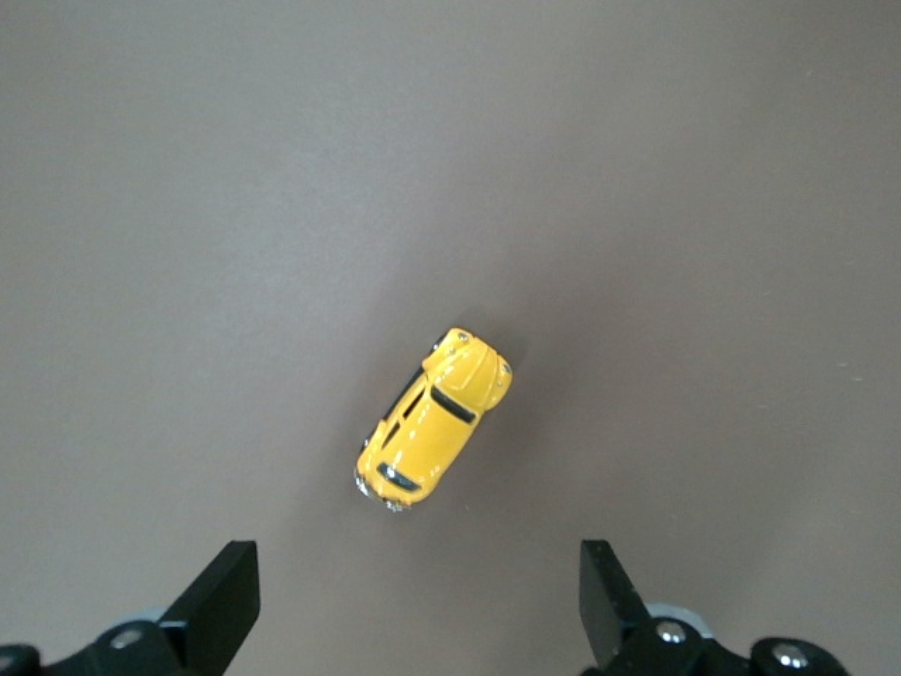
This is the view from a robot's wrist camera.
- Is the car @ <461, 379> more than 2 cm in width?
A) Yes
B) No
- A)
